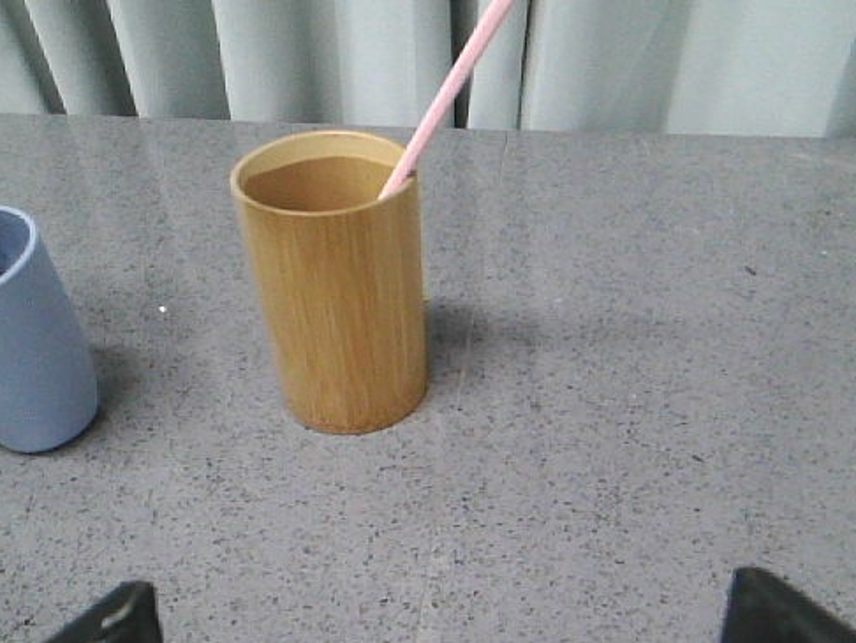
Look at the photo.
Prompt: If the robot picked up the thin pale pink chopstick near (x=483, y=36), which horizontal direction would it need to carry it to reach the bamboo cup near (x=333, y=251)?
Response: left

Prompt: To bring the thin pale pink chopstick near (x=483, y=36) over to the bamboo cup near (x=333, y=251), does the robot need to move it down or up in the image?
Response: down

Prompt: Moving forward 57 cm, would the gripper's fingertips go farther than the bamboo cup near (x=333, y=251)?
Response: yes

